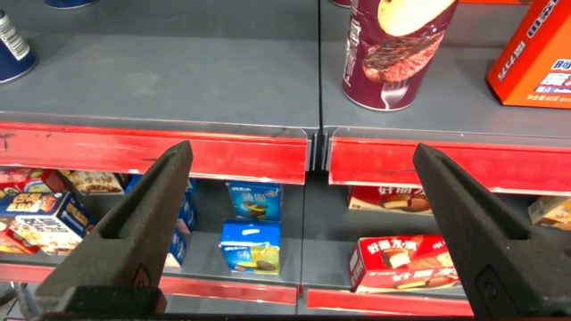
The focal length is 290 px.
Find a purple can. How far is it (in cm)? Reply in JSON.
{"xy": [399, 27], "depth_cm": 18.9}
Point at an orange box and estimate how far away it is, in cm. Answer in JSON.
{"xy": [530, 71], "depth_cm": 21.6}
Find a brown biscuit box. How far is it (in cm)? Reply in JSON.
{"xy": [401, 200], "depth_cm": 60.7}
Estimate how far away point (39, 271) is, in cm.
58.9
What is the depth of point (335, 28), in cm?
33.8
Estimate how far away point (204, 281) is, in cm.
55.2
